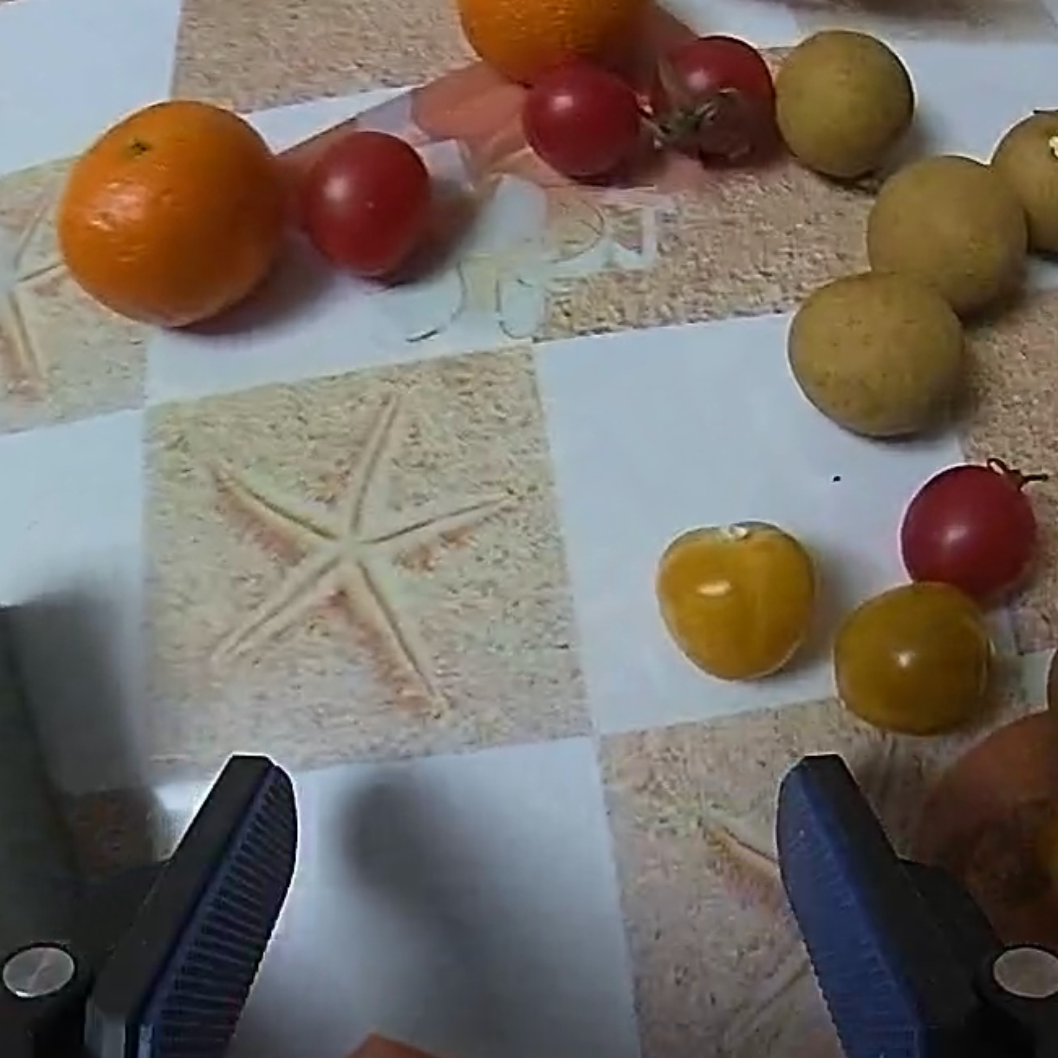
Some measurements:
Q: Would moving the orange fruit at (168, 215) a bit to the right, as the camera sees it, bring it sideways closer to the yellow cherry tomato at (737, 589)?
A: yes
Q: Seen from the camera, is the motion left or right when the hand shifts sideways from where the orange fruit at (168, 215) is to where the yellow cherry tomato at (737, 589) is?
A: right
